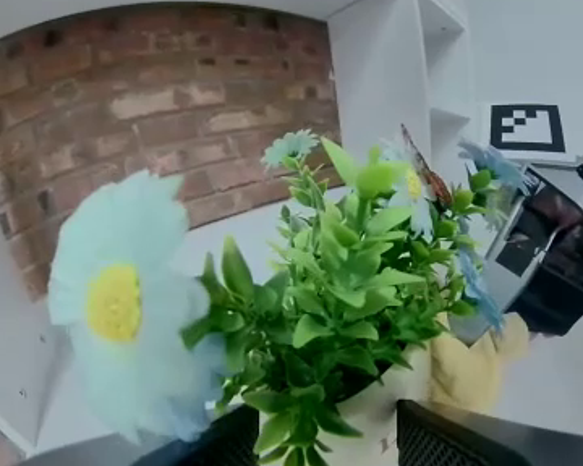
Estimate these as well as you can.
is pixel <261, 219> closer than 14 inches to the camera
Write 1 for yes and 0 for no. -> 0
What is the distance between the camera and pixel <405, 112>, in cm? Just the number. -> 44.5
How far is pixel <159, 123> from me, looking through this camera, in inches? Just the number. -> 17.8
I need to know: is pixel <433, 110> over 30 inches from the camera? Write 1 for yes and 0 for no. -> 0
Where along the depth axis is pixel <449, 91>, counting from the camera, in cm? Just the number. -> 57.2
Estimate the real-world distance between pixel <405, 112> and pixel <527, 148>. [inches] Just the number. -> 15.2
